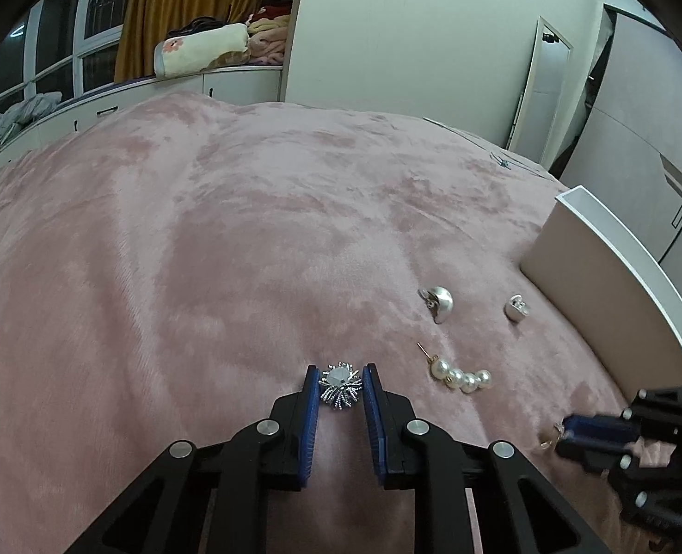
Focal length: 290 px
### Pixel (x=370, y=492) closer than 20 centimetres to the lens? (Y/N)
Y

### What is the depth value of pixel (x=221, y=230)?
17.6 centimetres

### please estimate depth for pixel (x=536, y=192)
43.4 centimetres

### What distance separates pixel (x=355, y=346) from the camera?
13.9 centimetres

